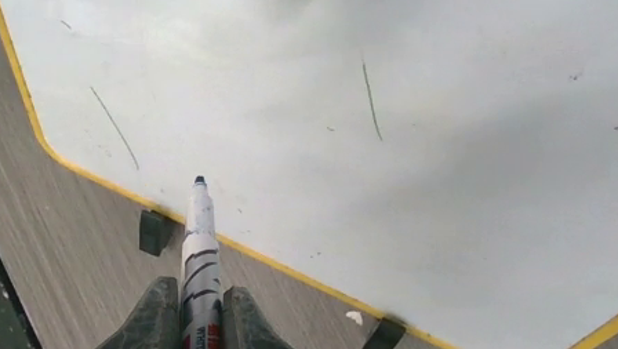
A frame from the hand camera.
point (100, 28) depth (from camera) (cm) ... 24.5
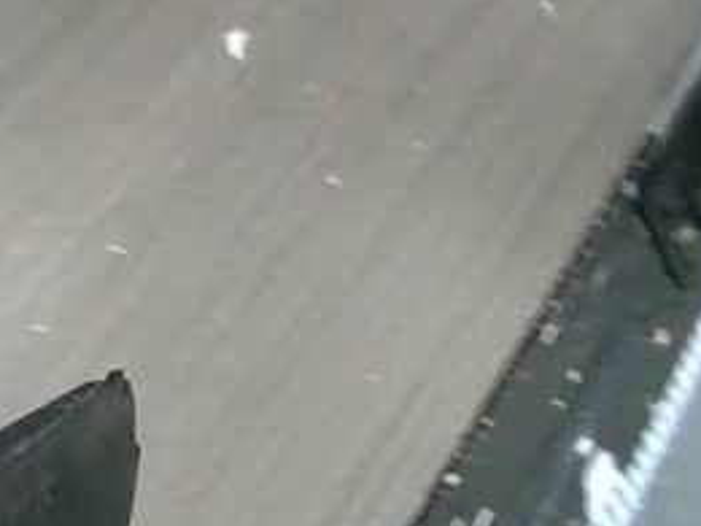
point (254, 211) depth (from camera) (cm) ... 40.1
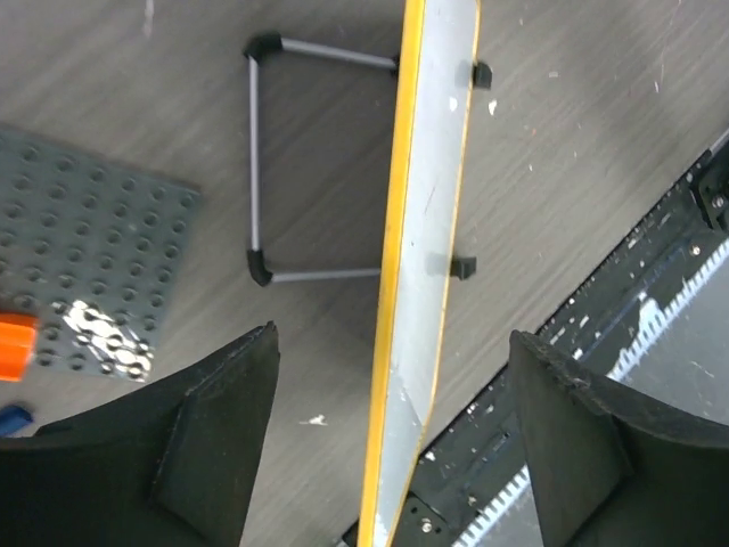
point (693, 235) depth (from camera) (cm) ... 49.8
